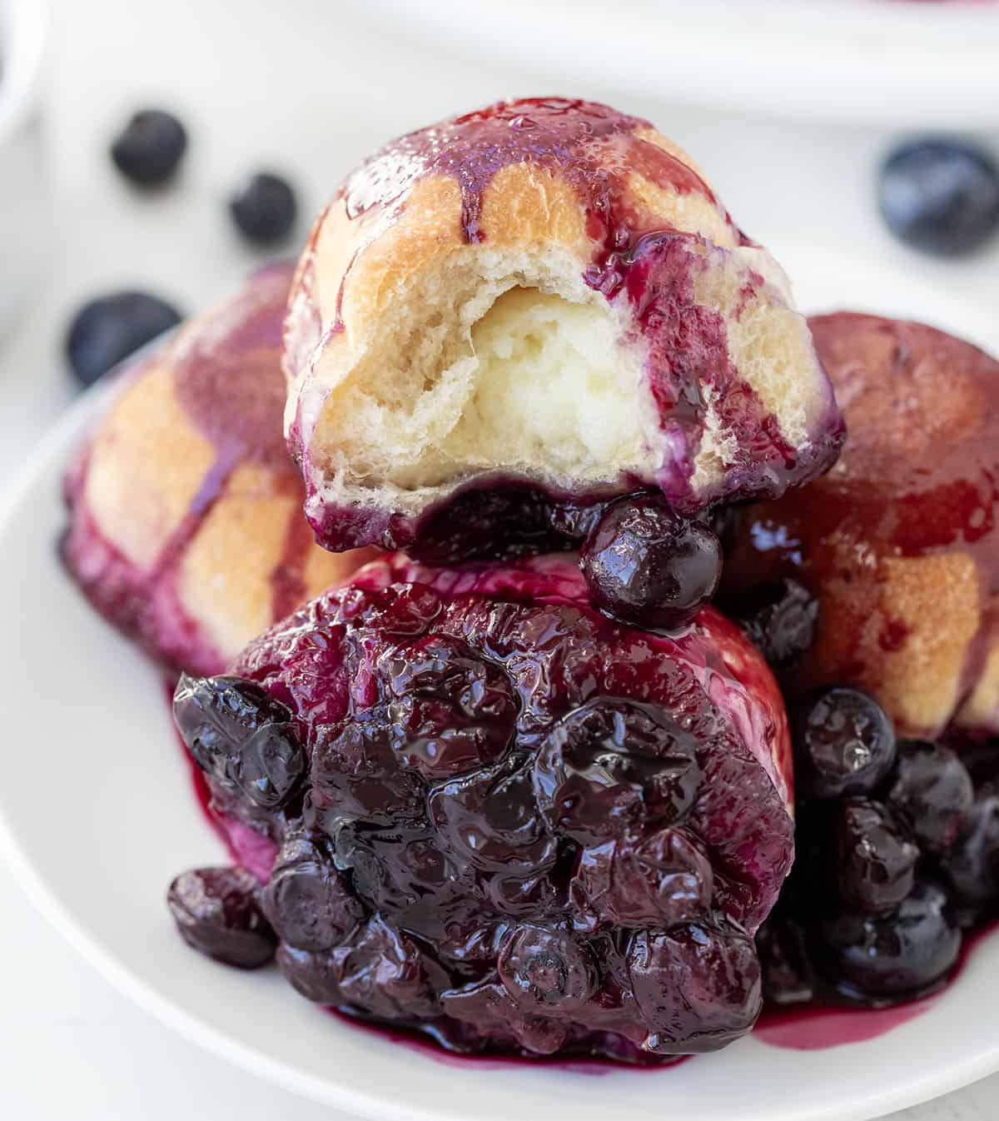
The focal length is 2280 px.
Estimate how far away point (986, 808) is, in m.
0.262
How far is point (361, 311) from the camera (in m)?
0.233
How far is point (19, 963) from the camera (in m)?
0.282
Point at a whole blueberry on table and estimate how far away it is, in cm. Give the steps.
Location: (649, 564)
Edge pixels: (591, 533), (711, 596)
Size in the image = √((711 - 591)² + (596 - 533)²) = 136 px
Actual size ≈ 1.4 cm
Depth = focal length × actual size / size in the image = 2280 × 1.4 / 136 = 23.5 cm
